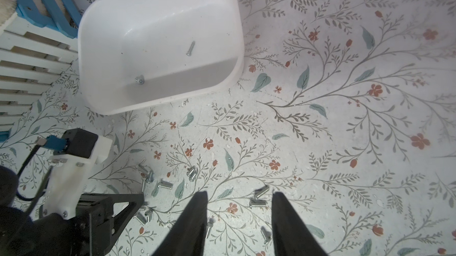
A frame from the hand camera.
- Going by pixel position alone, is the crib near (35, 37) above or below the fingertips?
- above
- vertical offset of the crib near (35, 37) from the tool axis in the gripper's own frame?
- up: 0.056 meters
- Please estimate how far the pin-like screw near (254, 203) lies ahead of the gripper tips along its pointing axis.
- roughly 0.101 meters
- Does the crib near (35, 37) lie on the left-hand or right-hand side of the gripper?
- left
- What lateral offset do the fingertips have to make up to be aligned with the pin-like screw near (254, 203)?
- right: 0.023 meters
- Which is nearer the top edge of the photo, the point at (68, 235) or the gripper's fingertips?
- the gripper's fingertips
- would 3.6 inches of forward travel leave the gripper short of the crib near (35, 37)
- yes
